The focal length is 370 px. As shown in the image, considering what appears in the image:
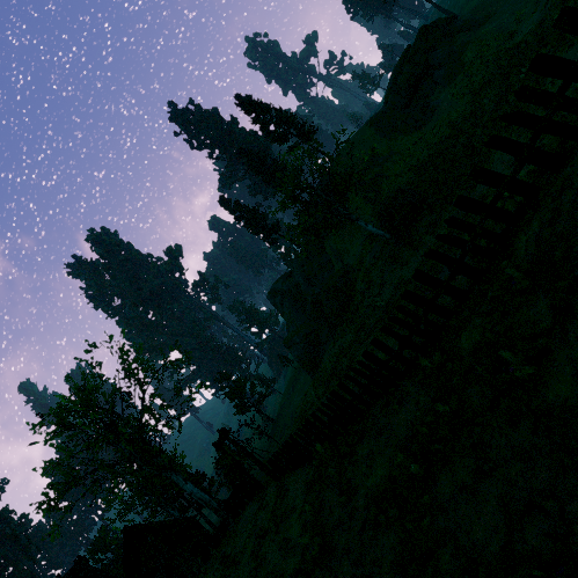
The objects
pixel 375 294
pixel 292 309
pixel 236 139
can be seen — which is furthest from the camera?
pixel 236 139

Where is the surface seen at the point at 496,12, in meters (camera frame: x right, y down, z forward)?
(18.02, -24.26, 33.29)

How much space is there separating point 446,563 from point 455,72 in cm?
3739

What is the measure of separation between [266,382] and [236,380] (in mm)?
11159

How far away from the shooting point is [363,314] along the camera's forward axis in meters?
27.6

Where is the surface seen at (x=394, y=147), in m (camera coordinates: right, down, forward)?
(10.53, -14.32, 37.97)

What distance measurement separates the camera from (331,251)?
47717mm

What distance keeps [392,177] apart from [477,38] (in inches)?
496

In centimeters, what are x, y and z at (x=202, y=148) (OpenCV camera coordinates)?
(-1803, -2900, 7484)

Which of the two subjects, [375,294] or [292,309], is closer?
[375,294]

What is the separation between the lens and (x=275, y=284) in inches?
2405

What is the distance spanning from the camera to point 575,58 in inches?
656

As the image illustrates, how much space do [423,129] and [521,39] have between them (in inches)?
408

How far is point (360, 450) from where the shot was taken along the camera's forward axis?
10903 millimetres

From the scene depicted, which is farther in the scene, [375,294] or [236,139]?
[236,139]

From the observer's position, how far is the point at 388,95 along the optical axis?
129 ft

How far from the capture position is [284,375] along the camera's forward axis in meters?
74.8

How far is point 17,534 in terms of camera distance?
64.0m

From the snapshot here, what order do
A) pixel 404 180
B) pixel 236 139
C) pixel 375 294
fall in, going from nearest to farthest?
1. pixel 375 294
2. pixel 404 180
3. pixel 236 139

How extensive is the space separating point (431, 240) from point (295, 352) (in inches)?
988

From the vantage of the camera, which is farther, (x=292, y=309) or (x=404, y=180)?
(x=292, y=309)

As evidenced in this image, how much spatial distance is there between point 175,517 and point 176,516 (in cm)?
18

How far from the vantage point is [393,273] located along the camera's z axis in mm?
24667
